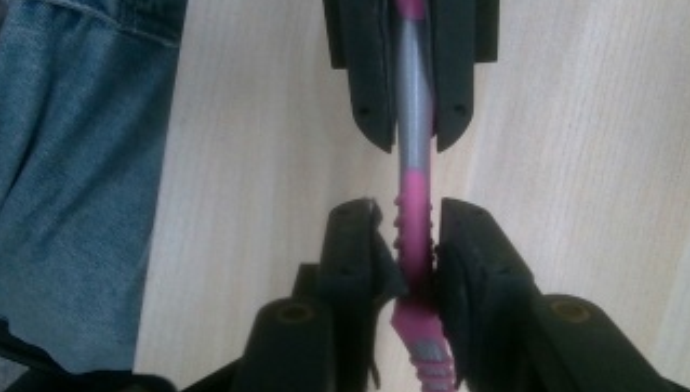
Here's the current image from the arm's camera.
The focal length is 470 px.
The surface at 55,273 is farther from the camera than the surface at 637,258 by 0.078m.
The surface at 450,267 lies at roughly 0.084m from the camera.
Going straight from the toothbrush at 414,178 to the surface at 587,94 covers 0.101m.
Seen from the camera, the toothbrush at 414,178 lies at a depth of 0.087m.
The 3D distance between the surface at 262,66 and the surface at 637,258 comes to 0.148m.
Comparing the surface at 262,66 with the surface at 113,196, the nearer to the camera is the surface at 262,66.
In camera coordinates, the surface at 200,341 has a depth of 0.183m.
